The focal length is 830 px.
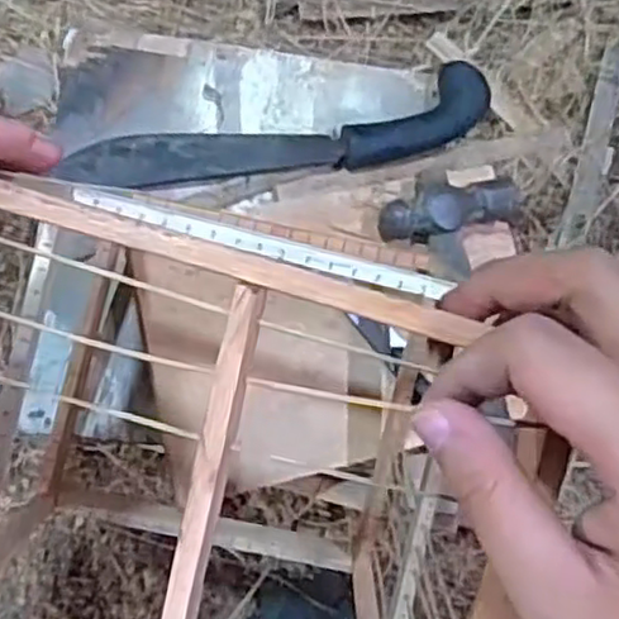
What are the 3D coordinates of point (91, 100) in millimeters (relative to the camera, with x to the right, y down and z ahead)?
(-166, -160, 619)

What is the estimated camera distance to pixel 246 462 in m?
0.573

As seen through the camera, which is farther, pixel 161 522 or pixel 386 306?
pixel 161 522

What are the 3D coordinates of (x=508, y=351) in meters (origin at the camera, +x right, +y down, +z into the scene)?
(0.055, 0.011, 0.233)

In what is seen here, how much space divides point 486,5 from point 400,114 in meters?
0.280

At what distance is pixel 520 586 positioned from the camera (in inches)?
9.15

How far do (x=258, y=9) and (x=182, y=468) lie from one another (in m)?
0.536

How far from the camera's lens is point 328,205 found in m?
0.619

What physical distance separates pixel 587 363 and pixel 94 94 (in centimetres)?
49.9

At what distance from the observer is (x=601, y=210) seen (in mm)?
883

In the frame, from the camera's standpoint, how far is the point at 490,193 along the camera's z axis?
613 mm

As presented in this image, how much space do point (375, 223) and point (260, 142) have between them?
11.1 cm

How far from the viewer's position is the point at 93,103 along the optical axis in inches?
24.39

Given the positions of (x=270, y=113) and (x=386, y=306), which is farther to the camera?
(x=270, y=113)

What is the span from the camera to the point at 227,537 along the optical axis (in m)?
0.569

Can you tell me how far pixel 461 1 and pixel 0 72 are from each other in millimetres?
500

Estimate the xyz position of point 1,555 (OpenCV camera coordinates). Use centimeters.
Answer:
(-26.9, 21.1, 75.8)

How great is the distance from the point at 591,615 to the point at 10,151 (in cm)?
21.3

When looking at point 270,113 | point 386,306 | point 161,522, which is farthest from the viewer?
point 270,113

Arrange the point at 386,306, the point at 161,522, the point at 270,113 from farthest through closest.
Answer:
the point at 270,113 > the point at 161,522 > the point at 386,306

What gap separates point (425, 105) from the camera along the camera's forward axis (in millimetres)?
680

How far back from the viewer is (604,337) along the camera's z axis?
0.237m
